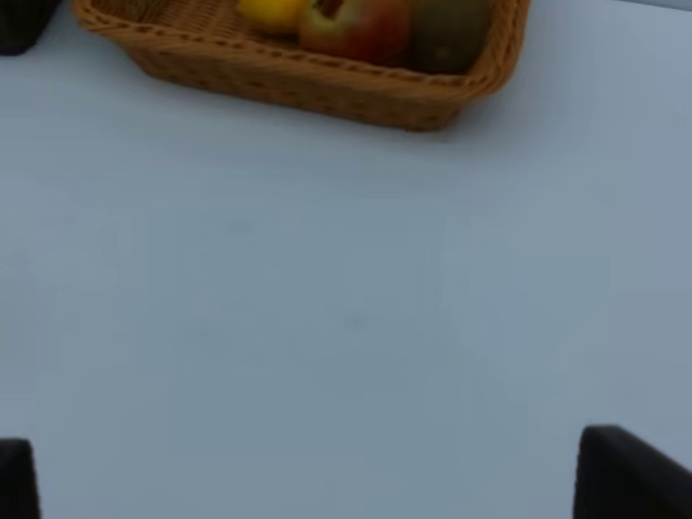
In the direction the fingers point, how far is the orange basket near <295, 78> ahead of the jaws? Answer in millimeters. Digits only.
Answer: 424
